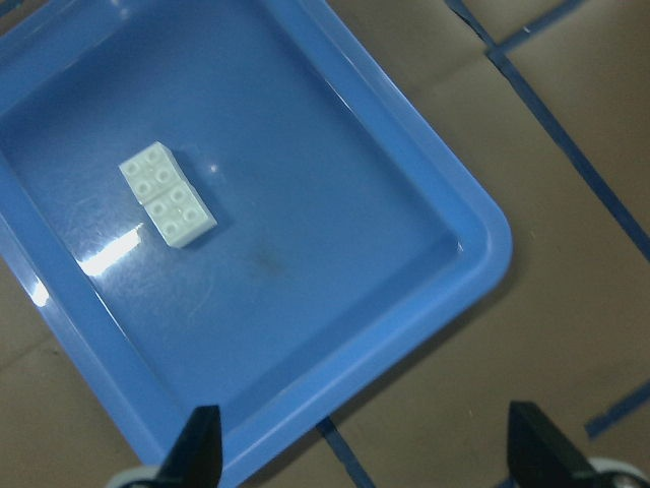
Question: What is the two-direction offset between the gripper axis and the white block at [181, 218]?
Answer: You'd move 10.8 centimetres to the left and 5.8 centimetres up.

